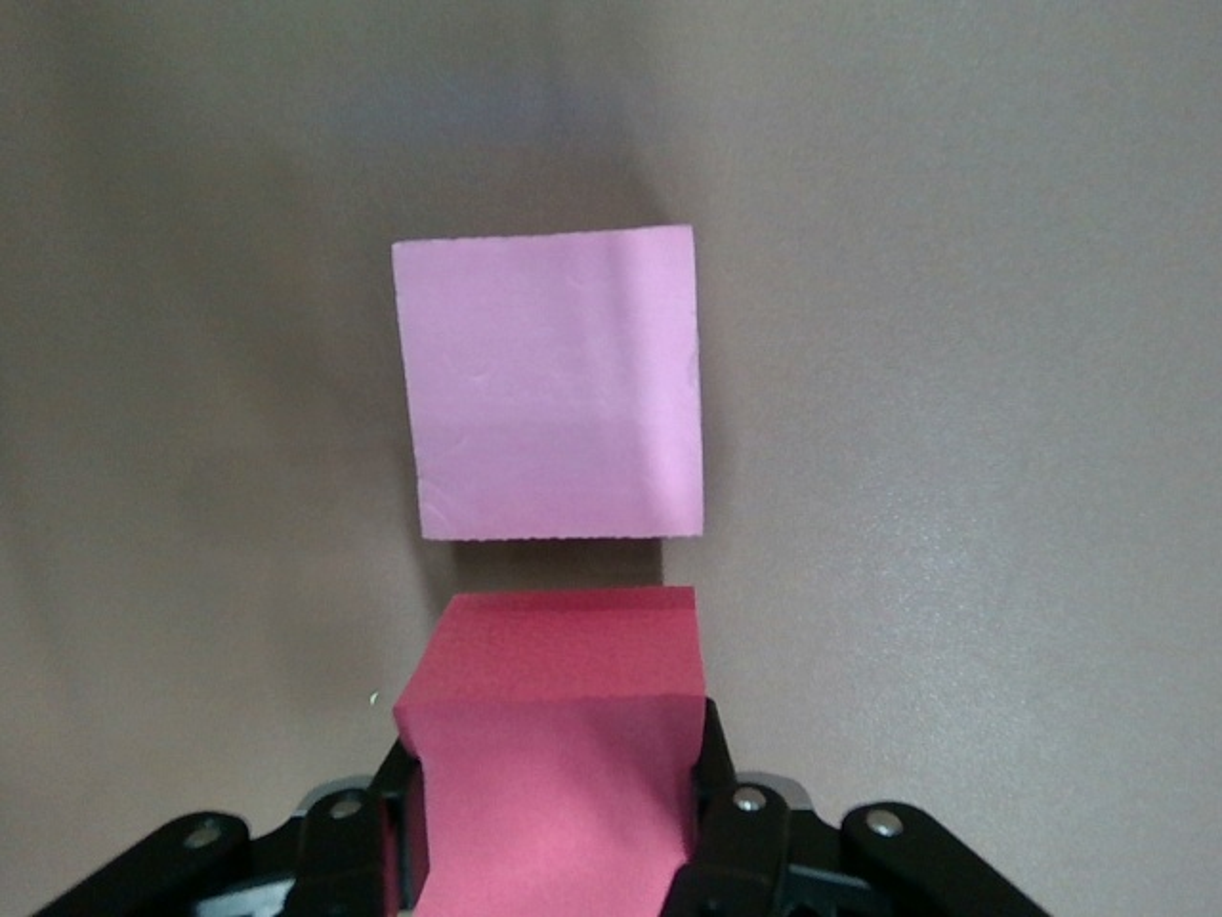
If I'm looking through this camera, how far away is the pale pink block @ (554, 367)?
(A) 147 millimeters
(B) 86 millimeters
A

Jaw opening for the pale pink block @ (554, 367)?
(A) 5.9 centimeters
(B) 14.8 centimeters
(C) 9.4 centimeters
A

